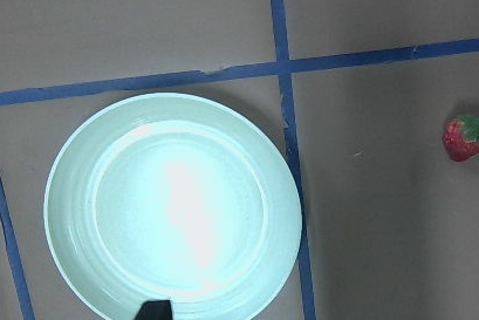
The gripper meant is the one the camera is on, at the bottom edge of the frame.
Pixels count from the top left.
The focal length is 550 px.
I need to center on the plate @ (172, 204). Shift left or right?
left
Along the tool's pointing axis, how far past the tip is the plate @ (172, 204), in millimetres? Leave out the unit.
273
